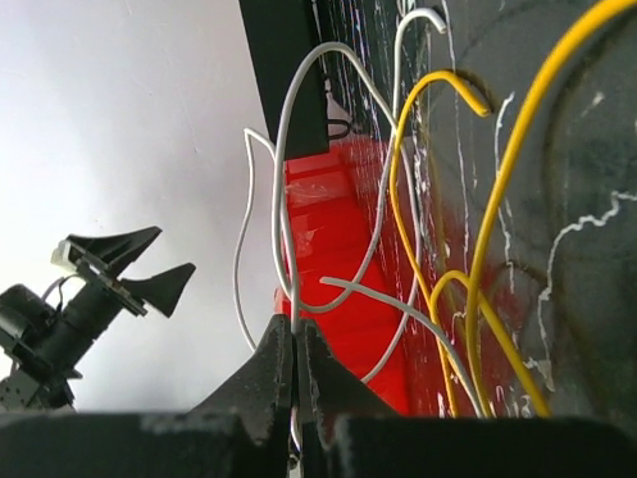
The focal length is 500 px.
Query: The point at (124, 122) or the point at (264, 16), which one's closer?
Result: the point at (264, 16)
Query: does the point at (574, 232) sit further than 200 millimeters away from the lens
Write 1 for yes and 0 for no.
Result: 0
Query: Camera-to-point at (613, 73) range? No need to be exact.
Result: 57 millimeters
